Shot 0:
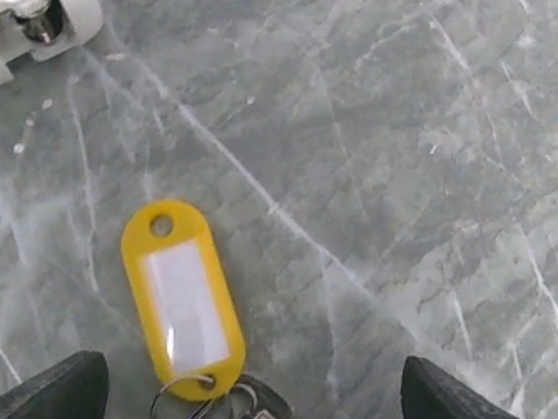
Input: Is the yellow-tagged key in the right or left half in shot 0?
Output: Left.
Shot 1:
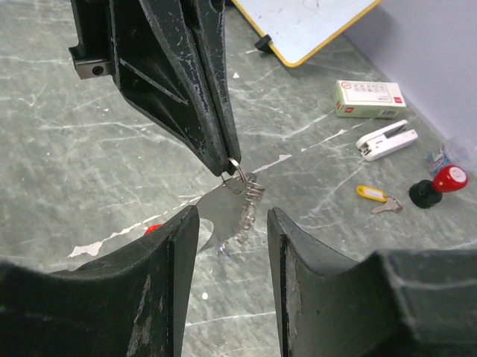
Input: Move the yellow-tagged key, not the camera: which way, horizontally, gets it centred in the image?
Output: Left.
